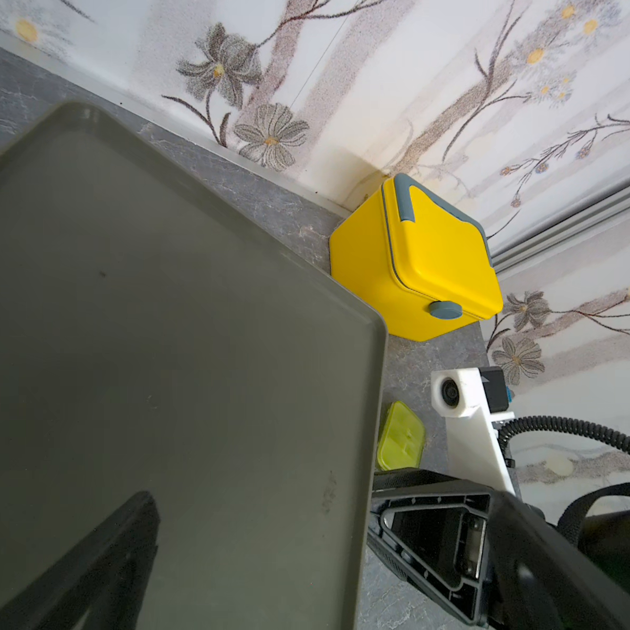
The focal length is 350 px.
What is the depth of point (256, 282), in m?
0.18
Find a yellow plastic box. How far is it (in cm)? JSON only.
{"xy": [408, 250], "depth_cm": 41.5}
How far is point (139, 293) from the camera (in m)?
0.14
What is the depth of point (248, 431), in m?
0.15
